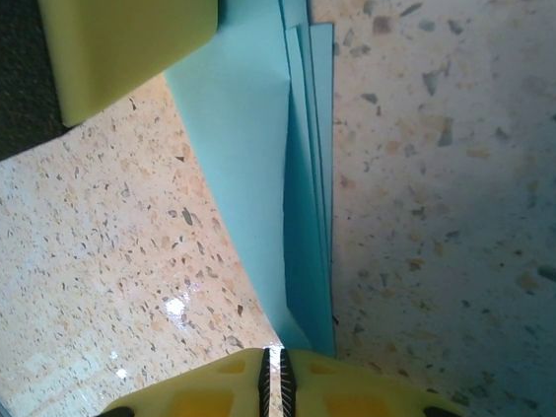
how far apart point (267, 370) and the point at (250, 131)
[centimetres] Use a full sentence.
Going straight from point (267, 370) to the point at (250, 131) covers 5.4 centimetres.
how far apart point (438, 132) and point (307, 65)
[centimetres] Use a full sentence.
Going straight from point (438, 132) to point (307, 65) covers 2.7 centimetres.
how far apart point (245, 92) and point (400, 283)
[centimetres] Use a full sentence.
Going straight from point (245, 92) to point (400, 283) covers 5.1 centimetres.
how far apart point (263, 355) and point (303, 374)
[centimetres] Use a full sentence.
Going straight from point (263, 355) to point (303, 374) covers 1.2 centimetres.
